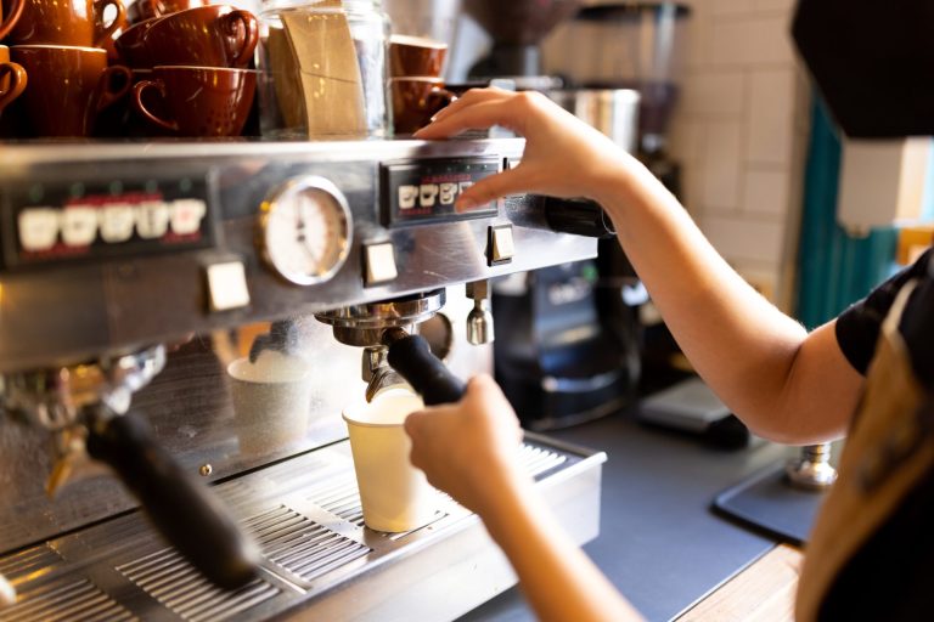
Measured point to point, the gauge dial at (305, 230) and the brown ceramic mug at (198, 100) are 15.7 cm apart.
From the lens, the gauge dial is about 82.7 cm away.
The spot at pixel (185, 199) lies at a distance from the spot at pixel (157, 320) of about 7.6 cm.
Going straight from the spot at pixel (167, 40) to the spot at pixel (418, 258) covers 24.2 cm.
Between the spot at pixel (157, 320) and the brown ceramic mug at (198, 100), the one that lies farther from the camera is the brown ceramic mug at (198, 100).
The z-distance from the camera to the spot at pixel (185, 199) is 77.4 cm.
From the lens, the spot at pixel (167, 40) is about 91.0 cm away.
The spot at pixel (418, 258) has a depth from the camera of 89.3 cm.
